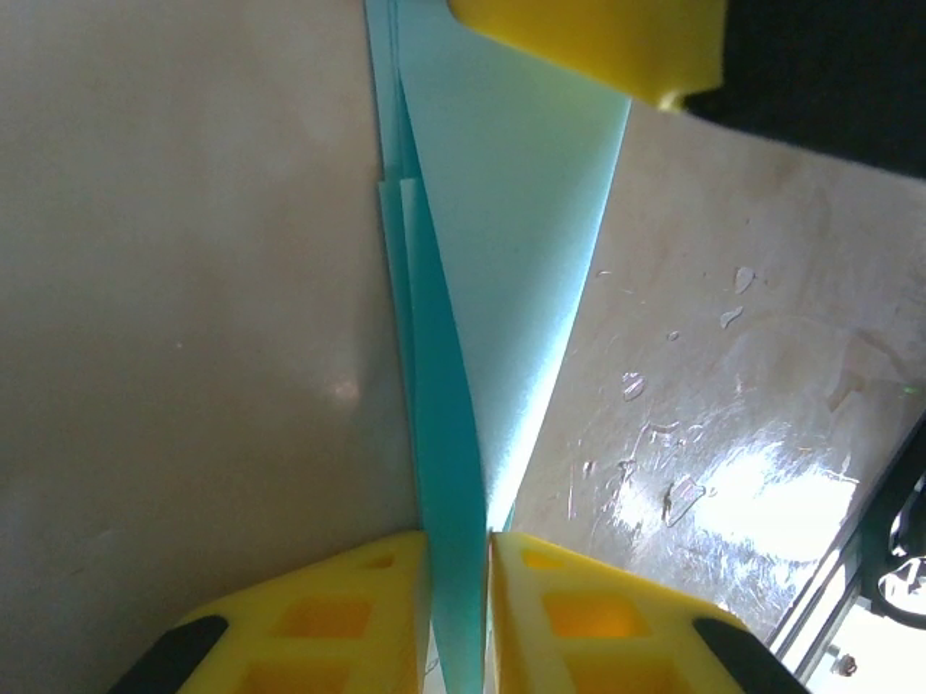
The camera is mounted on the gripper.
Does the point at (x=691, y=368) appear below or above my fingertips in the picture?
above
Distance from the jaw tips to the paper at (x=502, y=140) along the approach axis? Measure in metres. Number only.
0.02
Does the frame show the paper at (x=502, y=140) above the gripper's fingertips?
yes
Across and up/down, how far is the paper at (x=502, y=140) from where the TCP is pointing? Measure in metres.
0.01 to the right, 0.06 up
